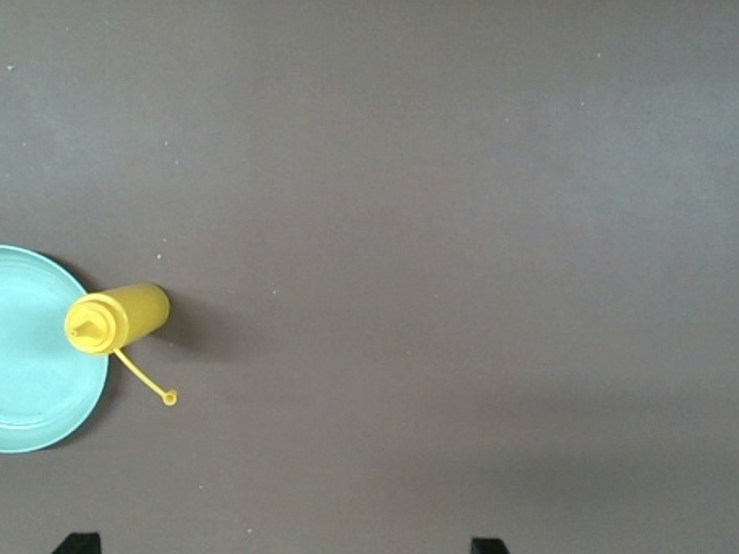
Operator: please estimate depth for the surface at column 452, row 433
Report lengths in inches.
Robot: 24.7 in.
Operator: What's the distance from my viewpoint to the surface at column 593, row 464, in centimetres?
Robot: 64.1 cm.
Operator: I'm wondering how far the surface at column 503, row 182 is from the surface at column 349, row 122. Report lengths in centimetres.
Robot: 15.7 cm.
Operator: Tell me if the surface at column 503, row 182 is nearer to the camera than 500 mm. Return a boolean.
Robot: False
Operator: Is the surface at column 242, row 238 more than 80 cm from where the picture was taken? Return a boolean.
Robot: False
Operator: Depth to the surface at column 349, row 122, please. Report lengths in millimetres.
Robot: 597 mm.
